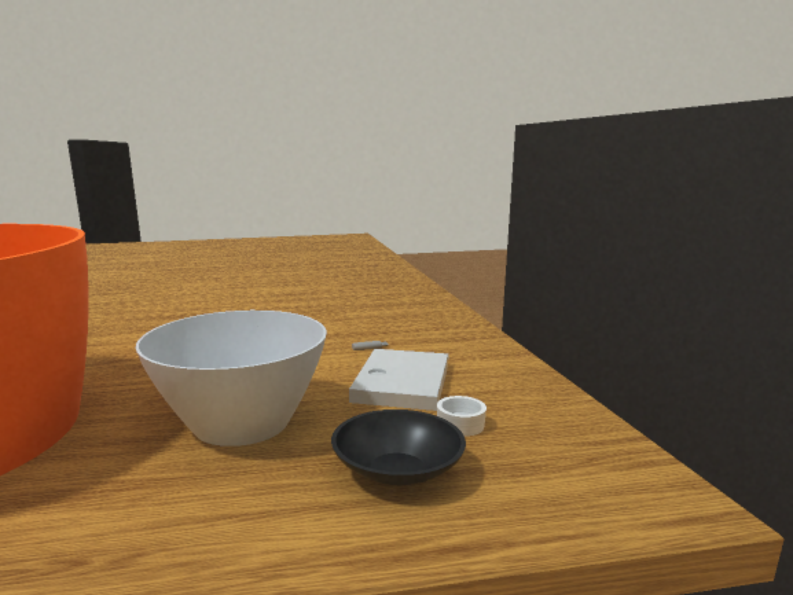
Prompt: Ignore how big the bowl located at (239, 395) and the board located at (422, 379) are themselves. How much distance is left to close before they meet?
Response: 3.9 cm.

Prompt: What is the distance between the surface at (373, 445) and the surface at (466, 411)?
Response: 8.7 cm.

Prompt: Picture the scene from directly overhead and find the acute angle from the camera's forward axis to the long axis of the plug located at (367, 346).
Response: 72 degrees.

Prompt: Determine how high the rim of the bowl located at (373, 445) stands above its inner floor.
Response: 2.0 cm.

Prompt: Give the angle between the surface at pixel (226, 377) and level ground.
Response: 76 degrees.

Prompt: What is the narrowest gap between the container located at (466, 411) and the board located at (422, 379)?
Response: 1.0 cm.

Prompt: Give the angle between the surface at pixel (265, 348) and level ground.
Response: 66 degrees.

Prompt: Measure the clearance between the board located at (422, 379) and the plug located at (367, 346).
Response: 2.8 cm.

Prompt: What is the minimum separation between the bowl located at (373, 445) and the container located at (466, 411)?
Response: 2.0 cm.

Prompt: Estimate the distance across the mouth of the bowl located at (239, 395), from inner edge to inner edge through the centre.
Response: 12.5 cm.

